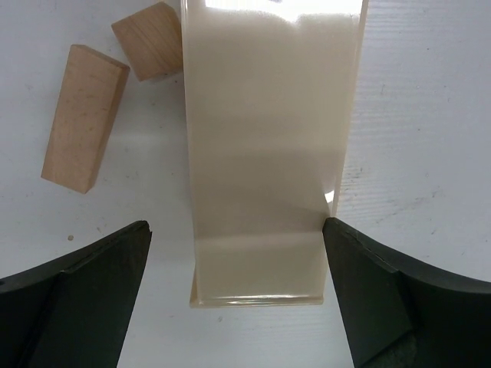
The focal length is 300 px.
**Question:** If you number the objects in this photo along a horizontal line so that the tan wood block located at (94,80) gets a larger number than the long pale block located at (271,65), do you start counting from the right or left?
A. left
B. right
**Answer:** B.

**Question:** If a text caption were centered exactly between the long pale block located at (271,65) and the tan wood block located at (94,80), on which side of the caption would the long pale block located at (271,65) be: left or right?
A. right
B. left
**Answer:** A.

